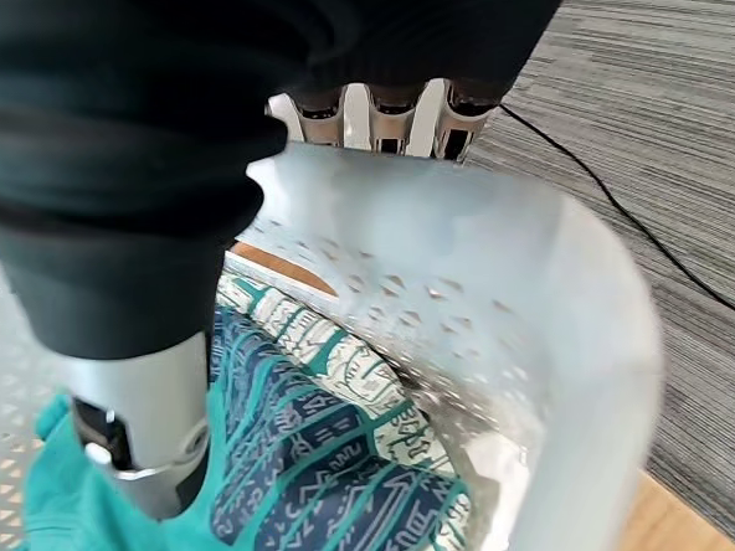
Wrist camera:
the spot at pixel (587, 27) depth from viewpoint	86.8 cm
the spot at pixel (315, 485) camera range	12.8 cm
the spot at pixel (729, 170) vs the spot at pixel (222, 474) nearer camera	the spot at pixel (222, 474)
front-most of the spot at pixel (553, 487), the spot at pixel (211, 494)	the spot at pixel (553, 487)
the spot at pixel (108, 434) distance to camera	6.5 cm
